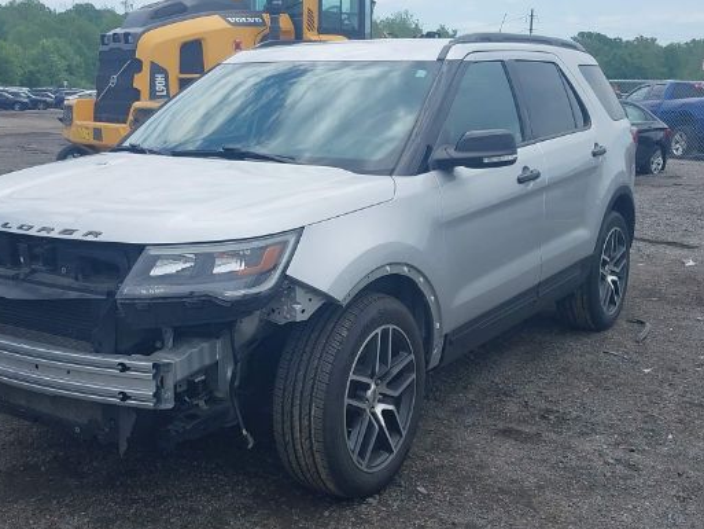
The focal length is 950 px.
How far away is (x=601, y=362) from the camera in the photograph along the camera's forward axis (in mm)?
6017

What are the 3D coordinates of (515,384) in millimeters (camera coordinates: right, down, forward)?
(943, 692, 5549)

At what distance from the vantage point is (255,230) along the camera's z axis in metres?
3.42

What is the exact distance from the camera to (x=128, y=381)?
128 inches

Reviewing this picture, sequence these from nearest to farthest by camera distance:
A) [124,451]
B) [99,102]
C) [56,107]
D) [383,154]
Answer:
1. [124,451]
2. [383,154]
3. [99,102]
4. [56,107]

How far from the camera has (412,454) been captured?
450cm

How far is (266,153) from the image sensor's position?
176 inches

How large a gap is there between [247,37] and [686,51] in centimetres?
5053

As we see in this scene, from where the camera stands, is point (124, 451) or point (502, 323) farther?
point (502, 323)

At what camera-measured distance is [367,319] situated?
3754mm

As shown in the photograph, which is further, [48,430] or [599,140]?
[599,140]

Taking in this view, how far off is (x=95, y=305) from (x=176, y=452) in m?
1.21

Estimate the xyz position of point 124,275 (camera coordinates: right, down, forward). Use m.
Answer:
(-0.83, 0.04, 3.42)

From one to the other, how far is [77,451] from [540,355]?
3.02 metres

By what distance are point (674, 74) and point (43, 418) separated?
55929mm

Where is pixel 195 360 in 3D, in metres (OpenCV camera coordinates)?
(-0.56, 0.34, 3.35)

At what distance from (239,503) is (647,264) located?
618cm

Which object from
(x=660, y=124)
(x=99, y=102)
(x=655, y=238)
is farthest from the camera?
(x=660, y=124)

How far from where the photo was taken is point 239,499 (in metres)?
3.96

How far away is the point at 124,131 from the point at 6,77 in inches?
2793

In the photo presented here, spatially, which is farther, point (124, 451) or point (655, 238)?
point (655, 238)

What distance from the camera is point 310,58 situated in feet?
16.8

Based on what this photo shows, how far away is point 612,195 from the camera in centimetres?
639
